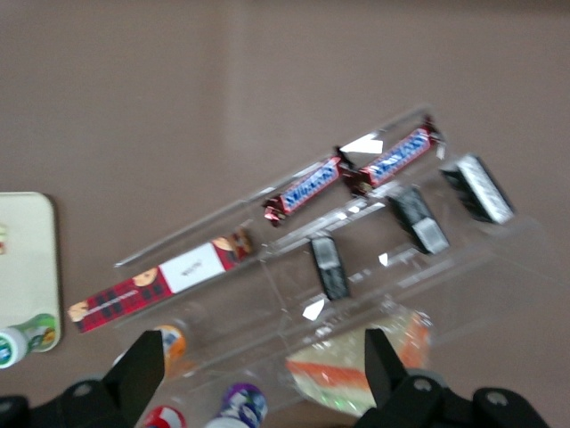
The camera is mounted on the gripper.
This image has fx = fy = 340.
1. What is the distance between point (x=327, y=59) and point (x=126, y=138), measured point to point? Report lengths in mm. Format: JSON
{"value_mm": 333}
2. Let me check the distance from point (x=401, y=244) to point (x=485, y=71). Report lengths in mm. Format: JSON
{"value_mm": 267}
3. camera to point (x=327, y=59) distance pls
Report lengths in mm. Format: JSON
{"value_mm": 496}
